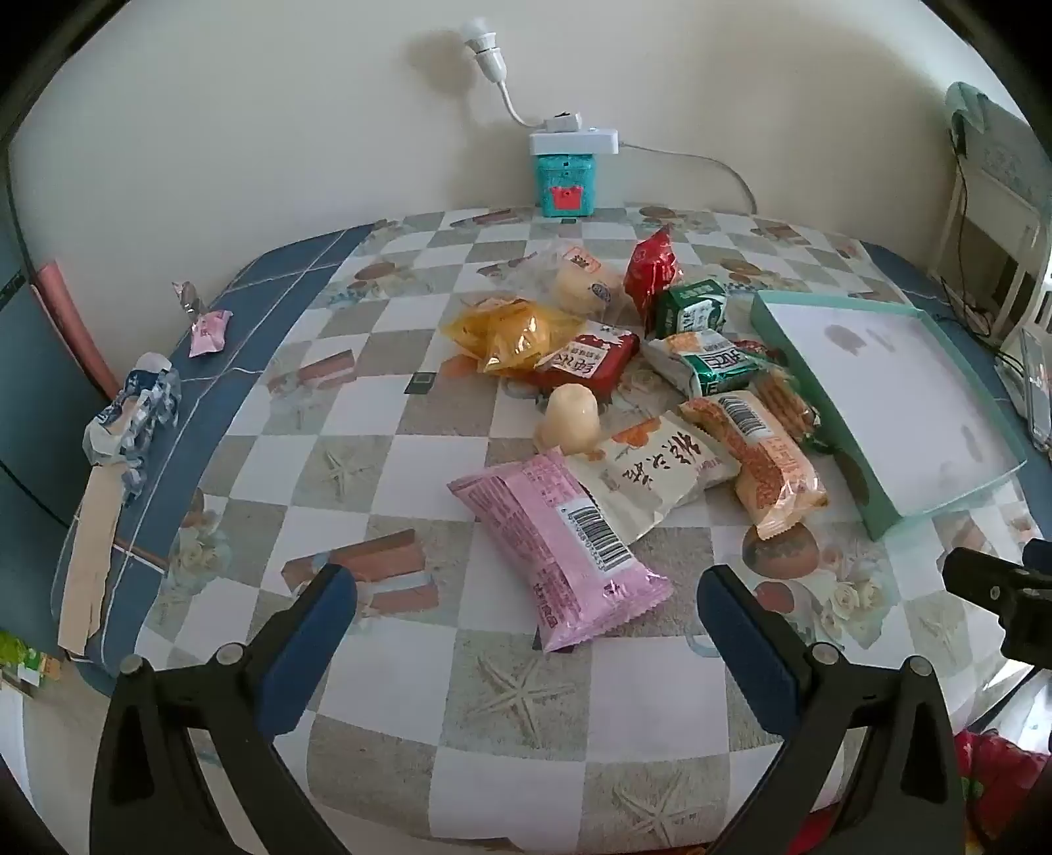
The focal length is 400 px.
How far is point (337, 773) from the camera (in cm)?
13.5
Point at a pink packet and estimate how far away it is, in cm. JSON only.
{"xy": [590, 586], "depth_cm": 16.3}
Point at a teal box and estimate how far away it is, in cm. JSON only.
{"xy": [564, 176], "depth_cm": 43.5}
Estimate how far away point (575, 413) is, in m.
0.225
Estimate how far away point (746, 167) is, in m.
0.434
